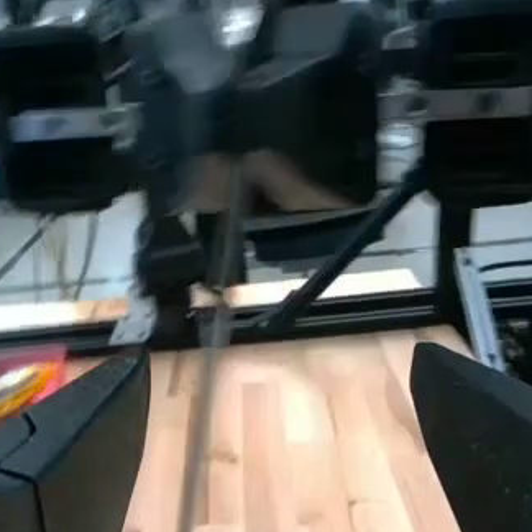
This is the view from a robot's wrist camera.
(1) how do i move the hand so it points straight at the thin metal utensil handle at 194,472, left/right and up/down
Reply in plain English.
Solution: The gripper is lined up with the thin metal utensil handle at 194,472 once it moves 4.9 centimeters to the left and 29.6 centimeters down.
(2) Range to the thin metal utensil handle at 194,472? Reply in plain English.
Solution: The scene depth at the thin metal utensil handle at 194,472 is 50.6 centimeters.
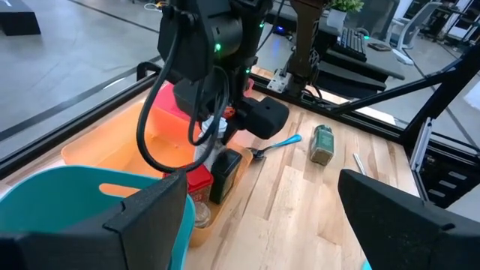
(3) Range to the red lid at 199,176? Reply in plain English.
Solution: The scene depth at the red lid at 199,176 is 35.3 centimeters.
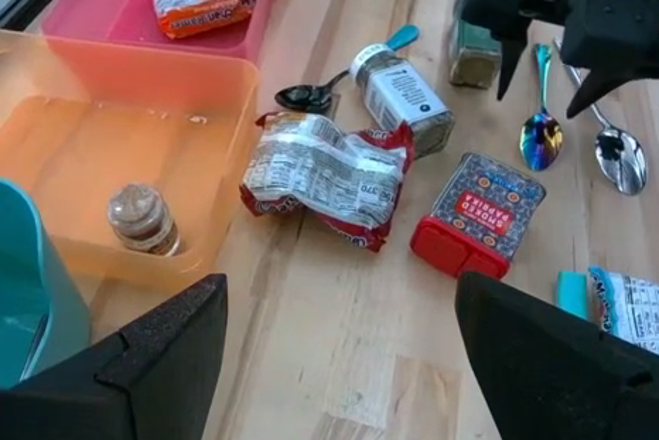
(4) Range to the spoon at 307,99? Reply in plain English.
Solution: The scene depth at the spoon at 307,99 is 42.4 centimeters.
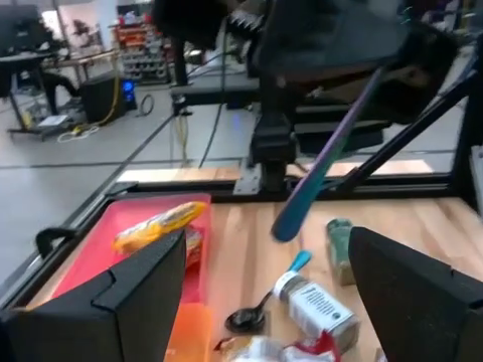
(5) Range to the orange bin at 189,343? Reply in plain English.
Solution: The scene depth at the orange bin at 189,343 is 39.0 centimeters.
